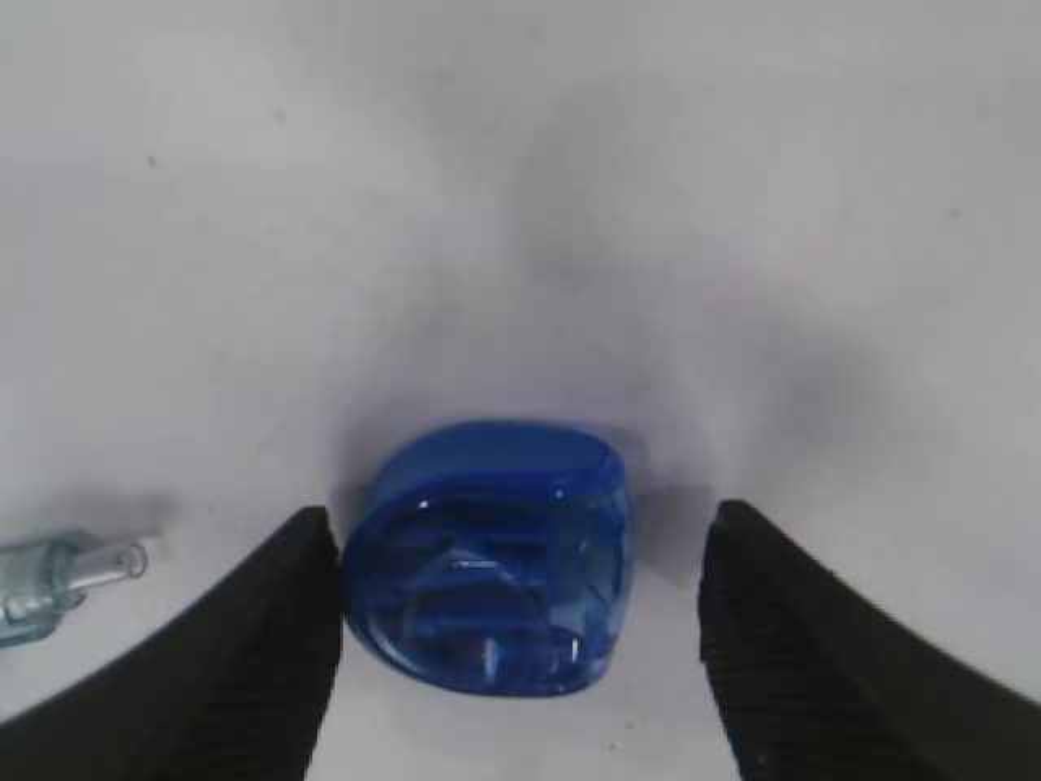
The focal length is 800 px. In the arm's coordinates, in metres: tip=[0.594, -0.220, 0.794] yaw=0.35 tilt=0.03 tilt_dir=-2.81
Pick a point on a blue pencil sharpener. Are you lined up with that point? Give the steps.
Blue pencil sharpener: at (490, 558)
Where the gripper would land: (516, 526)
Gap right in the image ~ -0.004 m
Gap up in the image ~ 0.005 m (measured in the arm's xy plane; from this camera angle, the point appears below the landing spot)
Image right, in the arm's axes = (cos(yaw), sin(yaw)) = (cos(0.35), sin(0.35)) = (0.939, 0.343)
Image up, in the arm's axes = (-sin(yaw), cos(yaw)) = (-0.343, 0.939)
Move = gap right * image right + gap up * image up = -0.004 * (0.939, 0.343) + 0.005 * (-0.343, 0.939) = (-0.005, 0.003) m
Target = tip + move = (0.594, -0.220) + (-0.005, 0.003) = (0.589, -0.217) m
Distance to move = sqrt((-0.005)**2 + 0.003**2) = 0.006 m
Lined up (within 0.02 m)? 0.006 < 0.02, so yes
